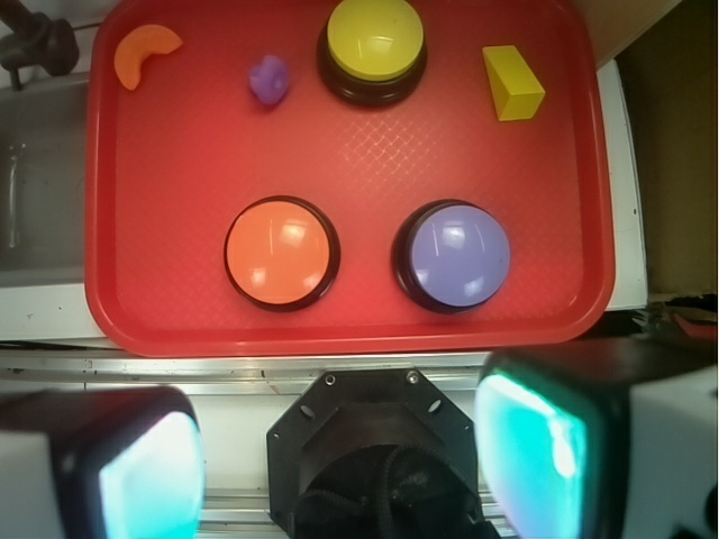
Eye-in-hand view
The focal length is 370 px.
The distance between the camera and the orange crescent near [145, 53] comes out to 0.281 m.
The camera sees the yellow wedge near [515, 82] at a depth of 0.272 m.
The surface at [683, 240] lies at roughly 0.266 m from the camera.
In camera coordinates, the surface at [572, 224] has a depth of 0.289 m.
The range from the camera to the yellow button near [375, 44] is 0.253 m.
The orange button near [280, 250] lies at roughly 0.249 m from the camera.
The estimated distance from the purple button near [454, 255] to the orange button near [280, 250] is 0.118 m.
